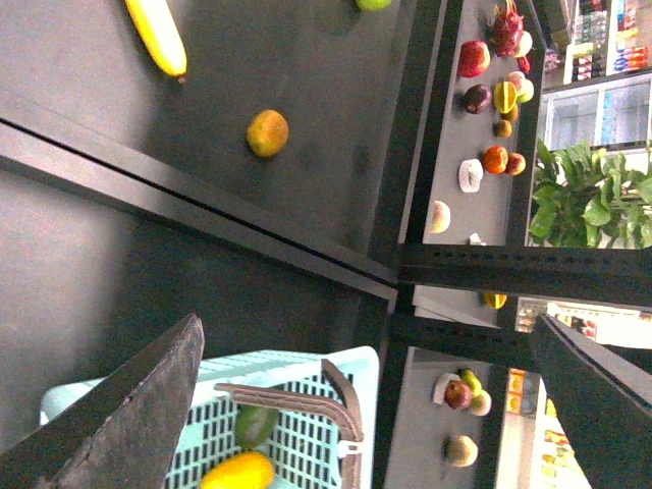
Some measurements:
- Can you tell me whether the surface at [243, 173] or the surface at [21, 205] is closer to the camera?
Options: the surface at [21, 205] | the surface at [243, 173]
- the surface at [21, 205]
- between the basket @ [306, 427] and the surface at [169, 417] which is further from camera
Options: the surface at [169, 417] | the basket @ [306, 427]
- the basket @ [306, 427]
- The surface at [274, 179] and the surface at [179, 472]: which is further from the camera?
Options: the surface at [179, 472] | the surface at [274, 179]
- the surface at [274, 179]
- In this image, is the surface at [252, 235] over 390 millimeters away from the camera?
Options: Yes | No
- Yes
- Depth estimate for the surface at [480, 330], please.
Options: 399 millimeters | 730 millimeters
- 730 millimeters
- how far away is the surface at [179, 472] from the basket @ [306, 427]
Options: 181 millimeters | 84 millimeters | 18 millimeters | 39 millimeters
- 181 millimeters
